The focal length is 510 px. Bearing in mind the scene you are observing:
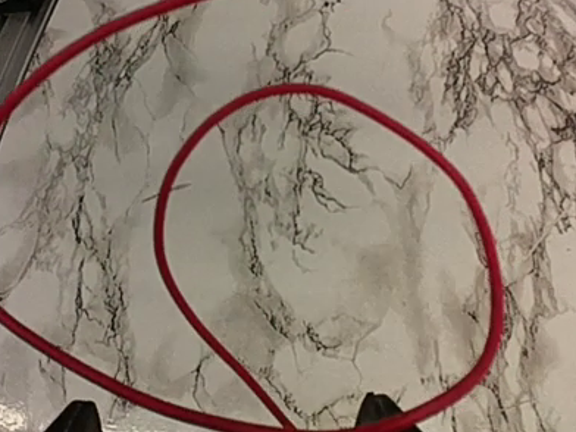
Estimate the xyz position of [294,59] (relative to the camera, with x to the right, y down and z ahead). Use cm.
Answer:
(0.5, -10.3, 32.6)

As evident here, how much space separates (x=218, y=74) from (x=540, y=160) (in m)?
0.216

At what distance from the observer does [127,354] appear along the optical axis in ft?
0.796

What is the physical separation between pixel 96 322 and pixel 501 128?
10.59 inches

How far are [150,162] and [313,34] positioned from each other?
145 millimetres

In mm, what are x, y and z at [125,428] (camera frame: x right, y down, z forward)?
(-77, 106, 226)

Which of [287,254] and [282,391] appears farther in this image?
[287,254]

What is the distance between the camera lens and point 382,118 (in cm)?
30.7

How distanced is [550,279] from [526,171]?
0.230 feet

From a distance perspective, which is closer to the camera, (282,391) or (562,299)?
(282,391)

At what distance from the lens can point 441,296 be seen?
260 millimetres

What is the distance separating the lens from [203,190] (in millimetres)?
283

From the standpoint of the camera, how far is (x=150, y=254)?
266mm

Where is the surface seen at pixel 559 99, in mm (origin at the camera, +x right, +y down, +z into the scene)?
(194, -77, 318)

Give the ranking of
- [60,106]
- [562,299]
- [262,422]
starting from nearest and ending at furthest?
[262,422] < [562,299] < [60,106]

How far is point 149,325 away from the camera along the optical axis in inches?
9.81

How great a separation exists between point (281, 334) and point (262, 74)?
0.167 meters

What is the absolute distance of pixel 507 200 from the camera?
0.932 ft

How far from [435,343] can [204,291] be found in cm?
12.2

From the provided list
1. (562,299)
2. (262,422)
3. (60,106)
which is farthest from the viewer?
(60,106)

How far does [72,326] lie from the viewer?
0.247m

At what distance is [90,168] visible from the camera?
0.944 ft
